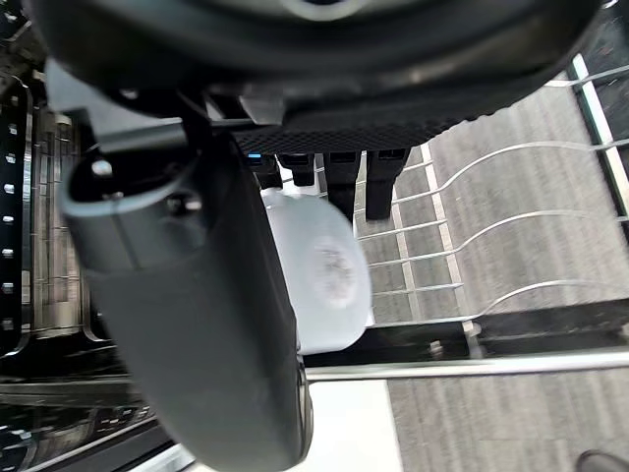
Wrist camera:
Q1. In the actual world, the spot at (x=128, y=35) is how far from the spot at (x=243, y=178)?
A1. About 3 centimetres.

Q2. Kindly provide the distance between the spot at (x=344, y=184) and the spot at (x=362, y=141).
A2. About 5 centimetres.

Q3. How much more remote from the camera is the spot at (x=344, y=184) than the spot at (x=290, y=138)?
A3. About 5 centimetres.

